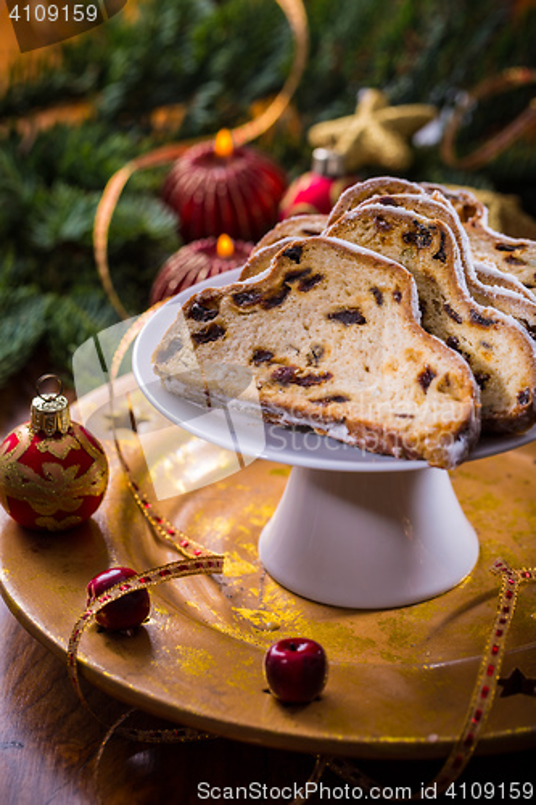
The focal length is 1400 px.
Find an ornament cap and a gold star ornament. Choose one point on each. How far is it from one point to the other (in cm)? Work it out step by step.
Ornament cap: at (50, 409), depth ≈ 58.2 cm
Gold star ornament: at (374, 132), depth ≈ 85.4 cm
Gap across the image ≈ 22.8 cm
Depth gap = 85.4 - 58.2 = 27.2 cm
Distance = sqrt(gap across the image^2 + depth gap^2) = sqrt(22.8^2 + 27.2^2) = 35.5 cm
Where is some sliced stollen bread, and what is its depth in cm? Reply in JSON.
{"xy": [330, 353], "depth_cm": 54.6}
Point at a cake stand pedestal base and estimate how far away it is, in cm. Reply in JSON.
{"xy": [369, 536], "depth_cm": 58.1}
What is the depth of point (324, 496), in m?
0.584
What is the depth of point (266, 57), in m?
0.962
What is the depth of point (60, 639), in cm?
53.6
